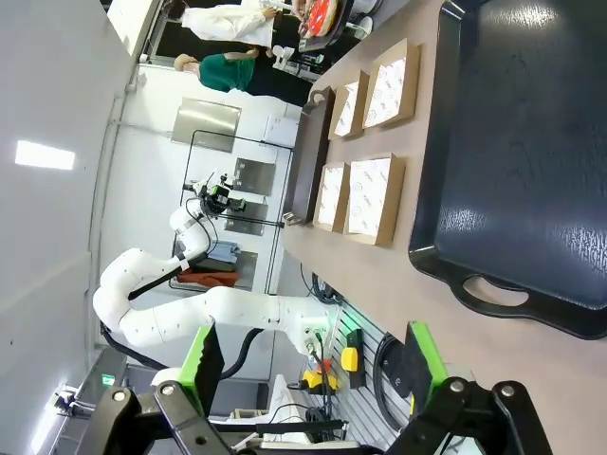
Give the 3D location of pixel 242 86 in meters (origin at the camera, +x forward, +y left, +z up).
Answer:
(2.678, 0.551, 1.246)

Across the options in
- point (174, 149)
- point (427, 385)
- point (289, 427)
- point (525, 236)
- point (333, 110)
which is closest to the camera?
point (427, 385)

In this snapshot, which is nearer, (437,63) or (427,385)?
(427,385)

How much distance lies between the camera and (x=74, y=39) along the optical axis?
2052 millimetres

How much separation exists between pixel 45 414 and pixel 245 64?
3.650 meters

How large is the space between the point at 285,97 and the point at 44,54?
6.752 feet

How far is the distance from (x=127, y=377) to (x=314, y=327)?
4.065m

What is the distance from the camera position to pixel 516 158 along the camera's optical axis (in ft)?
0.952

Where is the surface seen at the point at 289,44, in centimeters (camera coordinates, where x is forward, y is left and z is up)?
(237.6, 14.1, 147.3)

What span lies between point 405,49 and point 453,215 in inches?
12.05

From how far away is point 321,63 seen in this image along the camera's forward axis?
9.184 ft

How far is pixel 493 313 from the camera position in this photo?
259mm

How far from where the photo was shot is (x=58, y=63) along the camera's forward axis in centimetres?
194.8

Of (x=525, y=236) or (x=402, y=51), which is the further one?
(x=402, y=51)

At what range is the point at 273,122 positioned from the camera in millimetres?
4267

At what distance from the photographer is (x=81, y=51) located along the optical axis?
2240 millimetres

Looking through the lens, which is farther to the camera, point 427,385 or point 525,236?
point 525,236

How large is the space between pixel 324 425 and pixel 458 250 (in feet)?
1.688

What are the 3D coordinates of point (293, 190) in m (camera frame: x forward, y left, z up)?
(1.118, 0.047, 0.147)

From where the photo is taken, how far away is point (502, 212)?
304 mm

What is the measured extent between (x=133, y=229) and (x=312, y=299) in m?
3.612

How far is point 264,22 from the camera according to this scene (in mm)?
2049

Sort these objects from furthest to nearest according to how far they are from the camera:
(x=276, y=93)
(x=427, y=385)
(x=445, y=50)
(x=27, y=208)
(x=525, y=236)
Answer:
(x=276, y=93), (x=27, y=208), (x=445, y=50), (x=525, y=236), (x=427, y=385)
